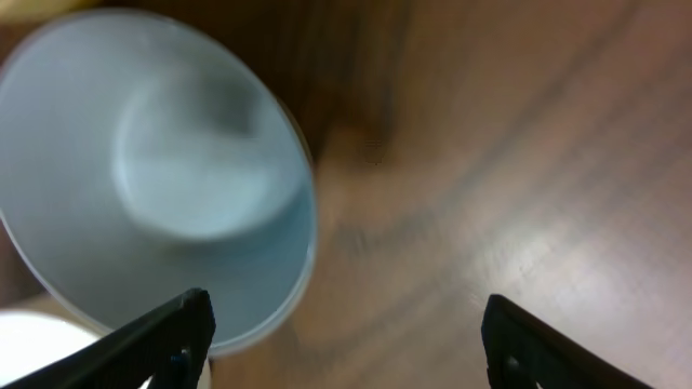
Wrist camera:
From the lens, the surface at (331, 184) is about 6.0in away.
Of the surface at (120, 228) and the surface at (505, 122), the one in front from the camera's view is the surface at (505, 122).
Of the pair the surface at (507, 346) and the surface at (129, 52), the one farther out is the surface at (129, 52).
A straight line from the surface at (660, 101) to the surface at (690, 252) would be 2.5in long.
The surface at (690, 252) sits 5.4in from the camera.
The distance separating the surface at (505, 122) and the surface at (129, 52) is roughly 6.0in.
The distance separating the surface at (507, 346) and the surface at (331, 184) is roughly 3.7in.
